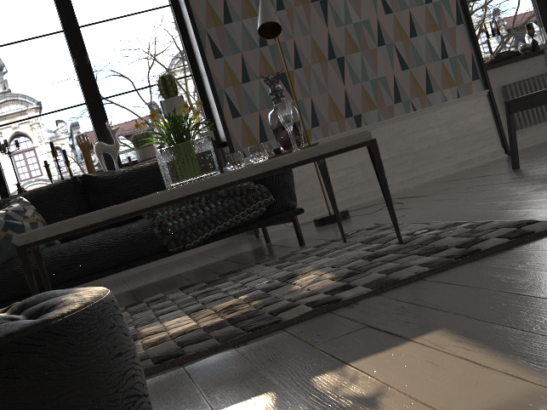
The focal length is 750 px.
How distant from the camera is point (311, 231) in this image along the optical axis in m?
5.01

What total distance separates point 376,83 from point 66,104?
31450 mm

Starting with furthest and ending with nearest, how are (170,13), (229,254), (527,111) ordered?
(170,13) → (527,111) → (229,254)

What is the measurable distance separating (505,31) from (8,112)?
1038 inches

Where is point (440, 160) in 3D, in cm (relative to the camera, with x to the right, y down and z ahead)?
(140, -38, 635)

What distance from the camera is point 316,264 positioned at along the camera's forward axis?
10.6ft

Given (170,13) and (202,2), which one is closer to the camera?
(202,2)

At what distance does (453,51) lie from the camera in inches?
253

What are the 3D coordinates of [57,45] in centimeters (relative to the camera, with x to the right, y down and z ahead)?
(-1025, -757, 3557)

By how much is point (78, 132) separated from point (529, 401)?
36.0 metres

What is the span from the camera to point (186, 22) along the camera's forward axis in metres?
5.98

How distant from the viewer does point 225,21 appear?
19.5 ft

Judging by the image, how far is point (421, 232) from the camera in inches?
127

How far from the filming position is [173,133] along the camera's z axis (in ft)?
10.5

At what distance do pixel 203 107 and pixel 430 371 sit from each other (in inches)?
190

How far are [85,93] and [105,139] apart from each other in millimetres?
393

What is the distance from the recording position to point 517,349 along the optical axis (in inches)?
56.7

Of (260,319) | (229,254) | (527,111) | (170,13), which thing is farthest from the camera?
(170,13)

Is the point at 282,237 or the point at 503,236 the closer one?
the point at 503,236

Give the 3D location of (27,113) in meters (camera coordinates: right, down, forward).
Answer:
(-11.53, -4.29, 35.16)

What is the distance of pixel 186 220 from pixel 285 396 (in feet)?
8.43

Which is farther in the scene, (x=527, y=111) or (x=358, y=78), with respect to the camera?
(x=527, y=111)

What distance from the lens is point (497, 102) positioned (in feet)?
22.4
